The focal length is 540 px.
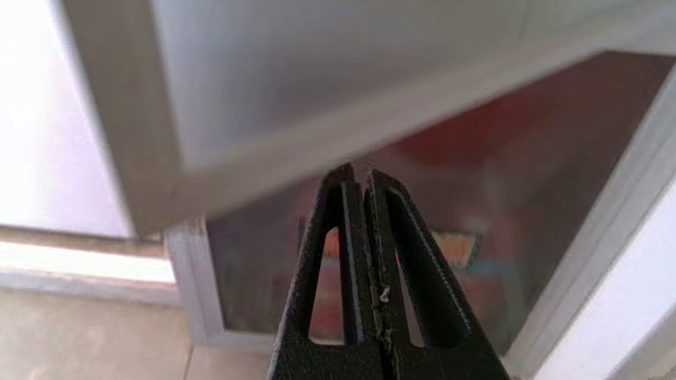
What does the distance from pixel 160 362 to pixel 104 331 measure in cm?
17.3

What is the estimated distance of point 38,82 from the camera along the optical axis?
3.084ft

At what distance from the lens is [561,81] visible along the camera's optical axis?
2.063 feet

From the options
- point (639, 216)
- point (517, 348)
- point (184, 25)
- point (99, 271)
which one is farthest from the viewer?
point (99, 271)

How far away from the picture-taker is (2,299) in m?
1.329

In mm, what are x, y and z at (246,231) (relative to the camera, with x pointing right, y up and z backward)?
(-144, -66, -857)

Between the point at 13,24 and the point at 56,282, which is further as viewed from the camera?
the point at 56,282

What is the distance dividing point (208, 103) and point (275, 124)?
0.144 ft

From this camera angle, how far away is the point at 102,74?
209 millimetres

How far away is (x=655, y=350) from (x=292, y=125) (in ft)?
2.185

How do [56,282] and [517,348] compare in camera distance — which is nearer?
[517,348]

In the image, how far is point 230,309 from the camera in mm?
1021

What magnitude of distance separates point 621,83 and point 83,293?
1262 mm

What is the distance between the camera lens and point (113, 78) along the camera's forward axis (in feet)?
0.699

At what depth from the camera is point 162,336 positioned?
1.301 meters

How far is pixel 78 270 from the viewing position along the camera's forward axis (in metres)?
1.286

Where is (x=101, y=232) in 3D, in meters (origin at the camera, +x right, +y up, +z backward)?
(-0.549, -0.099, -1.235)
